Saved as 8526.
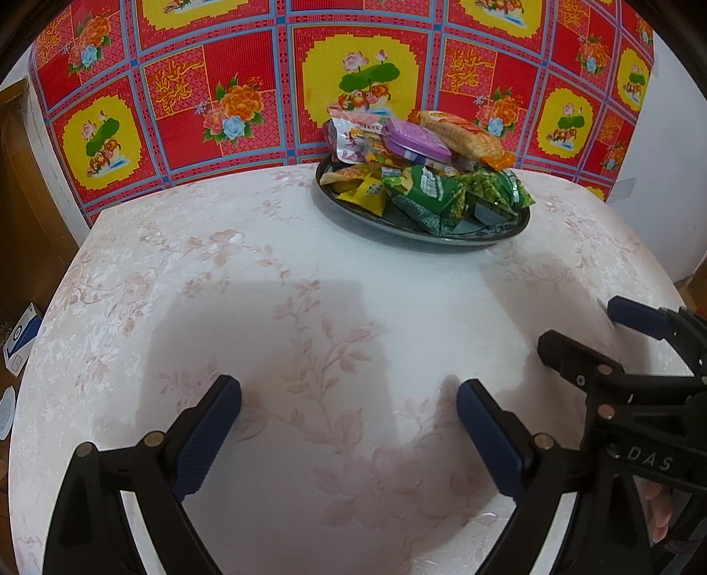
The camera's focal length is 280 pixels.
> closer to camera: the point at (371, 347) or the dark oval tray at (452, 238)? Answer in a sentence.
Of the point at (371, 347) and the dark oval tray at (452, 238), nearest the camera position is the point at (371, 347).
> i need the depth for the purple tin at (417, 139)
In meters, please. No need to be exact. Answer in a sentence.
Seen from the camera, the purple tin at (417, 139) lies at a depth of 0.17 m.
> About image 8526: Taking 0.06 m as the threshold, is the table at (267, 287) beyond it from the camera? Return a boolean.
true
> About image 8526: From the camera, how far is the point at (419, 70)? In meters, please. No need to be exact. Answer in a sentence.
The point at (419, 70) sits 0.22 m from the camera.
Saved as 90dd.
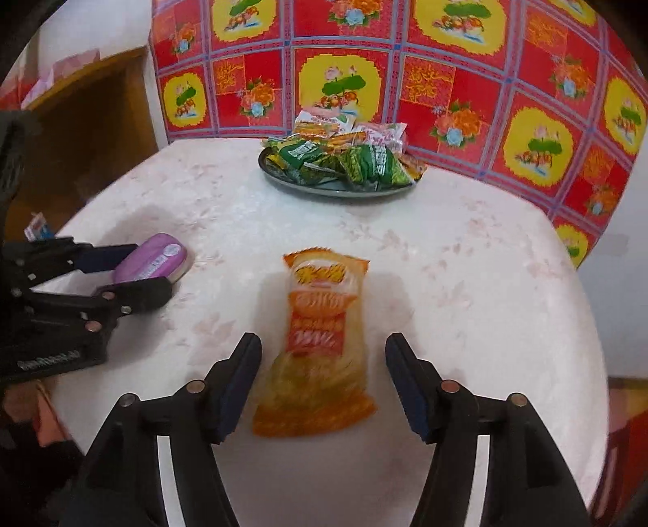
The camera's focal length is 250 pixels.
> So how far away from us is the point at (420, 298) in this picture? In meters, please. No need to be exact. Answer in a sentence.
The scene depth at the point at (420, 298) is 0.15 m.
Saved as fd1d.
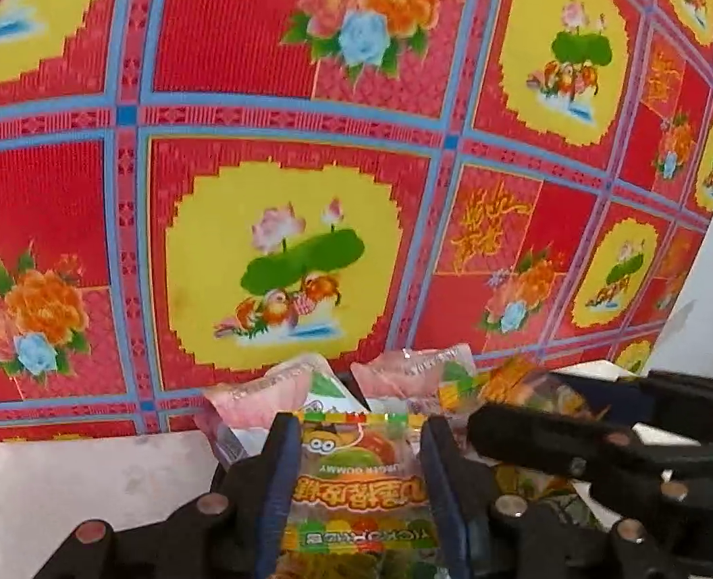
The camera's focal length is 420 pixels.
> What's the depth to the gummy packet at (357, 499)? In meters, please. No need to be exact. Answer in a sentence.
Seen from the camera, the gummy packet at (357, 499) lies at a depth of 0.10 m.
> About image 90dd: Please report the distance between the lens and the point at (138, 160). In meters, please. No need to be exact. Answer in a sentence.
The estimated depth of the point at (138, 160) from the camera is 0.43 m.
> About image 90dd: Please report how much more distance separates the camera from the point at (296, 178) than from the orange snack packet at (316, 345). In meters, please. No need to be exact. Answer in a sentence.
The additional distance from the camera to the point at (296, 178), beyond the orange snack packet at (316, 345), is 0.11 m.
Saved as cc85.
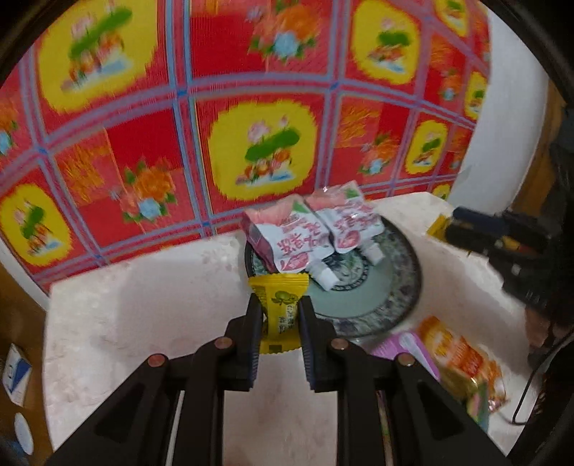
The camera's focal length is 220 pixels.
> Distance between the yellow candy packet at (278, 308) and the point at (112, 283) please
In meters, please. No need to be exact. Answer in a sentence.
The distance separating the yellow candy packet at (278, 308) and the point at (112, 283) is roughly 0.19 m.
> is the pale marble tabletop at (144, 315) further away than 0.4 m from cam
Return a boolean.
false
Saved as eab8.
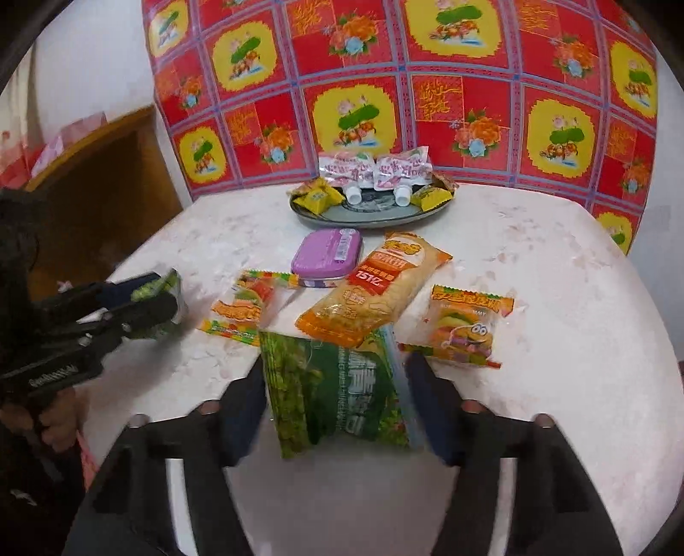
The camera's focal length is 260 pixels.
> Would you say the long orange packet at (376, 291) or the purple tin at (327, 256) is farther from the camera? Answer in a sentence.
Seen from the camera, of the long orange packet at (376, 291) and the purple tin at (327, 256) the further one is the purple tin.
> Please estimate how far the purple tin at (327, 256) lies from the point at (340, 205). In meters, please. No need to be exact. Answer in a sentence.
Between the purple tin at (327, 256) and the point at (340, 205), the distance is 0.11 m.
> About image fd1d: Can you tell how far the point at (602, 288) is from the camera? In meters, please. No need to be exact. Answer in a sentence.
Looking through the camera, the point at (602, 288) is about 0.32 m away.
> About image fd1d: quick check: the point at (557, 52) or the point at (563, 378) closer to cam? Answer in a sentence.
Looking at the point at (557, 52) and the point at (563, 378), what sits nearer the lens is the point at (563, 378).
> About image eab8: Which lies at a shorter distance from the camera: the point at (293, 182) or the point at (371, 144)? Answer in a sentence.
Comparing the point at (293, 182) and the point at (371, 144), the smaller distance from the camera belongs to the point at (371, 144).
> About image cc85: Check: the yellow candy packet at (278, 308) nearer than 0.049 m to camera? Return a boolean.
false
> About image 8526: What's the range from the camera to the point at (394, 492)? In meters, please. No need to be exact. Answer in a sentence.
The estimated depth of the point at (394, 492) from the camera is 0.08 m.
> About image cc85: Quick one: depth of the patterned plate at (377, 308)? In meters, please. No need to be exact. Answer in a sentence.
The image puts the patterned plate at (377, 308) at a depth of 0.17 m.
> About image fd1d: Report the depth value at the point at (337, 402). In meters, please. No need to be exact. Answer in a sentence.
In camera coordinates, the point at (337, 402) has a depth of 0.18 m.
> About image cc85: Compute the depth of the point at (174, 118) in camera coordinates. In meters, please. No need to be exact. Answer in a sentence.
From where the picture was taken, the point at (174, 118) is about 0.15 m away.
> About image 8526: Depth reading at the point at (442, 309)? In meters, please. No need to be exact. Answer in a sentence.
The point at (442, 309) has a depth from the camera of 0.14 m.
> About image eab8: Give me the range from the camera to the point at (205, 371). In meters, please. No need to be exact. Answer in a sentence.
Measured from the camera, the point at (205, 371) is 0.14 m away.
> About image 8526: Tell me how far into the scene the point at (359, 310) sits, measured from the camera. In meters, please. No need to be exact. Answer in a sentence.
From the lens, the point at (359, 310) is about 0.14 m away.
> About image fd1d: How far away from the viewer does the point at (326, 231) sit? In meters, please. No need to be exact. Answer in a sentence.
The point at (326, 231) sits 0.19 m from the camera.
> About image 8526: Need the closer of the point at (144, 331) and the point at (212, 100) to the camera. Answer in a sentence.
Between the point at (212, 100) and the point at (144, 331), the nearer to the camera turns out to be the point at (144, 331).
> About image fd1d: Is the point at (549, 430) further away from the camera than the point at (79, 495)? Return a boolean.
false
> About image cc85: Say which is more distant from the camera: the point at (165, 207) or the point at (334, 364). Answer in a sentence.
Comparing how far the point at (165, 207) and the point at (334, 364) are from the camera, the farther is the point at (165, 207).
